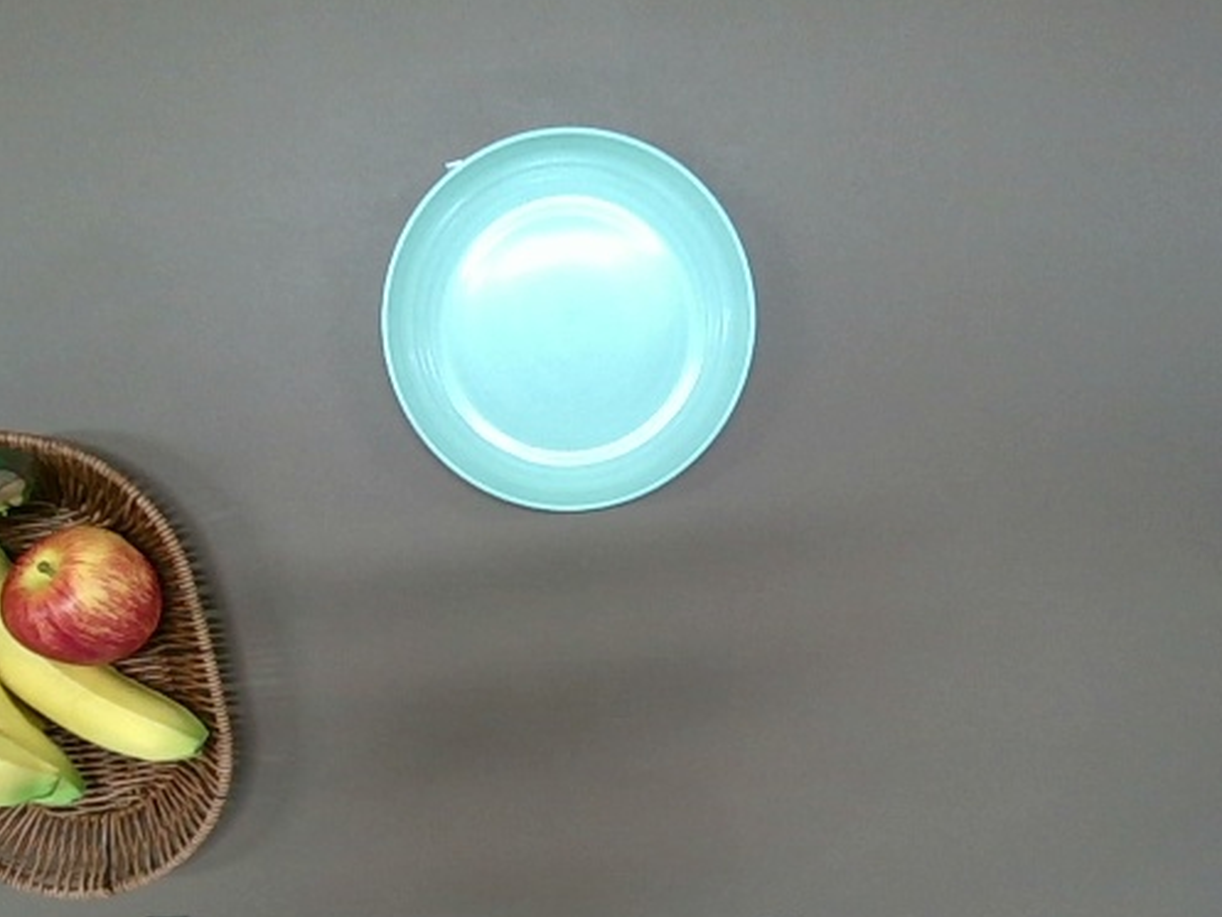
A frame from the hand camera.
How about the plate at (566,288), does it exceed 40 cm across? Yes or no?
No
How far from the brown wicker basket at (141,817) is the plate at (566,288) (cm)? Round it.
40 cm
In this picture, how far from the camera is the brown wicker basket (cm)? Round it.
58 cm
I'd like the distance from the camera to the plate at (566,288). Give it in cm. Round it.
52 cm
